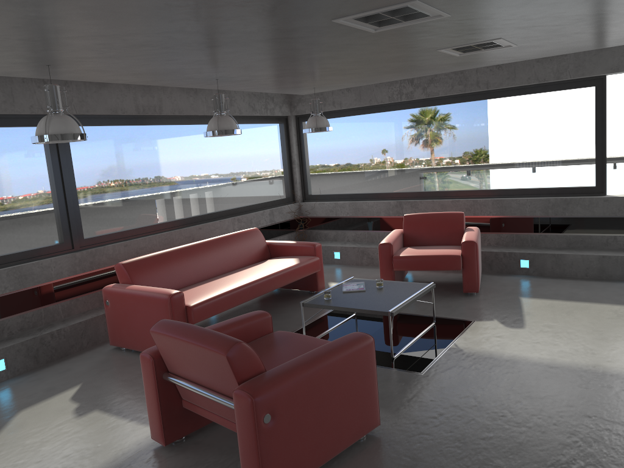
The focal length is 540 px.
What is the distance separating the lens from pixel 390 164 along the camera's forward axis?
336 inches

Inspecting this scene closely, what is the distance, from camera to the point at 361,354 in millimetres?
3341

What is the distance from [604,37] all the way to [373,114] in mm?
3994

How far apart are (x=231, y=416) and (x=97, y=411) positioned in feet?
5.28

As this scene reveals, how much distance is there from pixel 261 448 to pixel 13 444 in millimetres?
2116

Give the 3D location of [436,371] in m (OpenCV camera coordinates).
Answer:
(1.01, 1.12, 4.39)

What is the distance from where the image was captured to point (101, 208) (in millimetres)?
6338

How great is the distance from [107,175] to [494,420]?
16.4 ft

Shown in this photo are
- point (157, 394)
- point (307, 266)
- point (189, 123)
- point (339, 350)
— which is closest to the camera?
point (339, 350)

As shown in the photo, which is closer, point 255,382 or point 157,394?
point 255,382

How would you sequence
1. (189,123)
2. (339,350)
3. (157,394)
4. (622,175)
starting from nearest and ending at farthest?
1. (339,350)
2. (157,394)
3. (189,123)
4. (622,175)

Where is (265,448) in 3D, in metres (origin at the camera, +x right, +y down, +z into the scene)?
(-0.24, 1.11, 2.81)

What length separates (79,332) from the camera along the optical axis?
5.62 metres

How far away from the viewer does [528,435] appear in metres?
3.36

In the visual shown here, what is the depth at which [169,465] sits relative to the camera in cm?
336

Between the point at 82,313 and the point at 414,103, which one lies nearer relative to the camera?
the point at 82,313

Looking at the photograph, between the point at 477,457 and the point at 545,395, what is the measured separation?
3.23ft

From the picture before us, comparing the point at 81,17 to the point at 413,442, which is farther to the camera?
the point at 413,442

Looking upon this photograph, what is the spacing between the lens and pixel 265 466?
281cm

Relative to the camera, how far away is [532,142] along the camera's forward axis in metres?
7.32

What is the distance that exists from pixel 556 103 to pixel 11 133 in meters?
6.48

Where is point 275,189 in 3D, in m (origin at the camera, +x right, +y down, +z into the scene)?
(-0.62, -0.74, 9.08)

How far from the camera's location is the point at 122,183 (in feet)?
21.6
